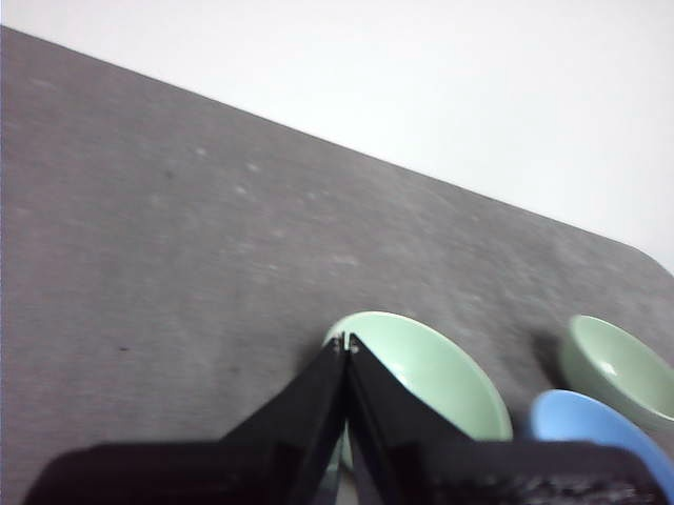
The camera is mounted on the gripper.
- the pale green bowl at (432, 379) gripper-relative location: 69 millimeters right; 153 millimeters down; 202 millimeters forward
- the blue bowl at (596, 431) lateral displacement from the fingertips: 210 millimeters right
- vertical error from the gripper's centerline to the blue bowl at (596, 431), wrist view: 208 millimeters down
- jaw tips to the blue bowl at (596, 431) forward along the tool axis: 208 millimeters
